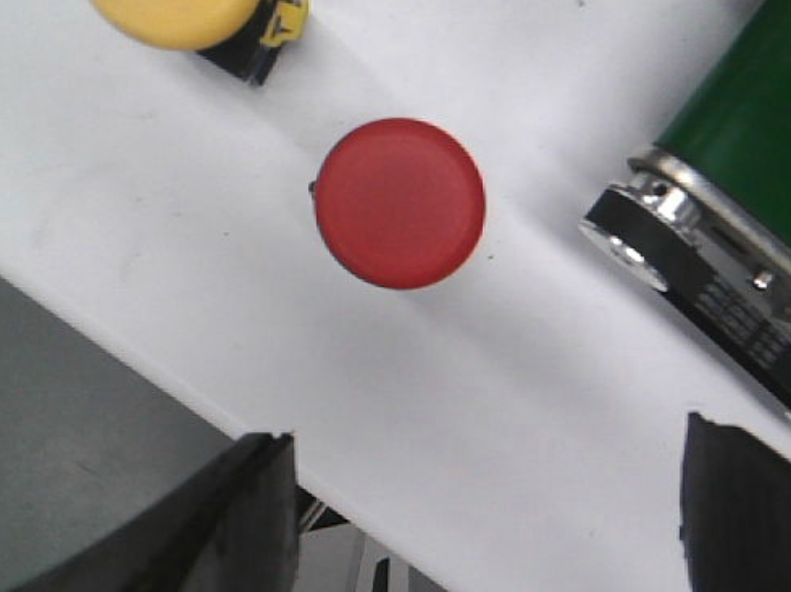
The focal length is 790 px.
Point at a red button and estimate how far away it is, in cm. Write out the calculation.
Pixel: (399, 189)
Edges: (323, 165), (477, 242)
Size in pixels = √((477 − 323)² + (242 − 165)²) = 172 px
Real size ≈ 3.9 cm
Depth = focal length × real size ÷ size in pixels = 790 × 3.9 ÷ 172 = 17.9 cm
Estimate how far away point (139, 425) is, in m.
0.998
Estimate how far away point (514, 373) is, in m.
0.268
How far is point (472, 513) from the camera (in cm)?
27.3
